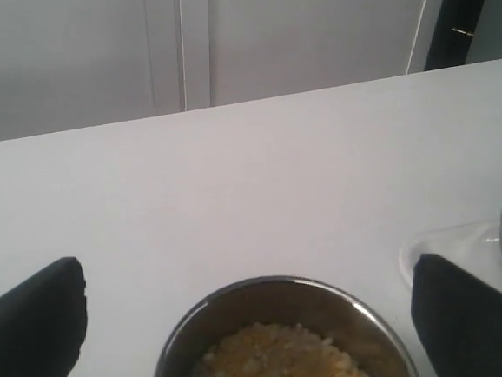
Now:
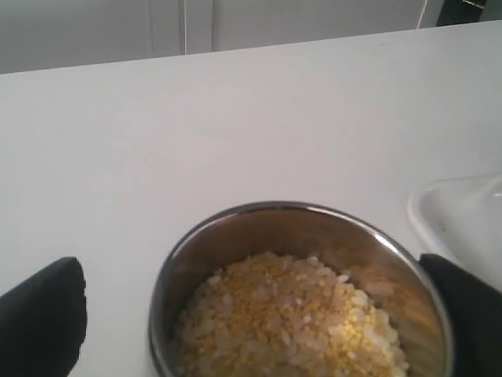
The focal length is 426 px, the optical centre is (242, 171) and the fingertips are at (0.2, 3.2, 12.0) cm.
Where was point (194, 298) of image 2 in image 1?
out of view
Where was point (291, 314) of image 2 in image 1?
out of view
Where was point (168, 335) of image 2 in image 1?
out of view
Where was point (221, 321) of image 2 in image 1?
out of view
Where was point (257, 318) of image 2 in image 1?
out of view
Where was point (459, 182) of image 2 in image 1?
[449, 232]
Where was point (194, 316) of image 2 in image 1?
out of view
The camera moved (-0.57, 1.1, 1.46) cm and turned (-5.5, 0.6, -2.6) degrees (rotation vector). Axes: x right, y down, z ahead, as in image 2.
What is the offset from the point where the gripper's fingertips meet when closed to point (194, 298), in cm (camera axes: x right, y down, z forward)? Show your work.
Match in image 1: out of view, so can't triangulate
Estimated depth ≈ 11.6 cm
Right of the camera = (x − centre x) × depth ÷ focal length = (194 − 242) × 11.6 ÷ 426 = -1.3 cm
Down from the camera = (y − centre y) × depth ÷ focal length = (298 − 171) × 11.6 ÷ 426 = 3.5 cm
From the fingertips = (right, down, depth) − fingertips = (-1.3, 3.5, 11.6) − (0.2, 3.2, 12.0) = (-1.5, 0.3, -0.4) cm
Between the fingers? yes
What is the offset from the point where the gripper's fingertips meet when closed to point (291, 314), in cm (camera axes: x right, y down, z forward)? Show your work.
Match in image 1: out of view, so can't triangulate
Estimated depth ≈ 11.3 cm
Right of the camera = (x − centre x) × depth ÷ focal length = (291 − 242) × 11.3 ÷ 426 = 1.3 cm
Down from the camera = (y − centre y) × depth ÷ focal length = (314 − 171) × 11.3 ÷ 426 = 3.8 cm
From the fingertips = (right, down, depth) − fingertips = (1.3, 3.8, 11.3) − (0.2, 3.2, 12.0) = (1.1, 0.6, -0.7) cm
Between the fingers? yes
